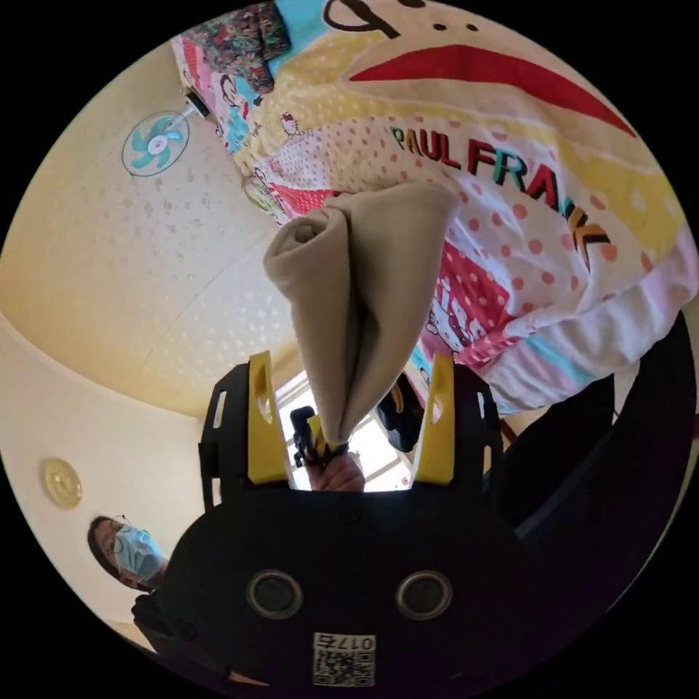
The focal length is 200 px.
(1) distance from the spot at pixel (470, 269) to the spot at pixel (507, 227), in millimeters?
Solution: About 65 mm apart.
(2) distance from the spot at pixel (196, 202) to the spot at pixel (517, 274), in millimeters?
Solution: About 1677 mm apart.
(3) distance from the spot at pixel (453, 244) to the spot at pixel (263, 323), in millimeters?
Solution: About 2135 mm apart.
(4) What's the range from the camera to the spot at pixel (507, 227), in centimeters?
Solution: It's about 8.8 cm away.
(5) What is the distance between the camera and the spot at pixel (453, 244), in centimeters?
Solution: 15.2 cm, roughly.
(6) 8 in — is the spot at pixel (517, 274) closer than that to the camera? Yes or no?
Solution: Yes
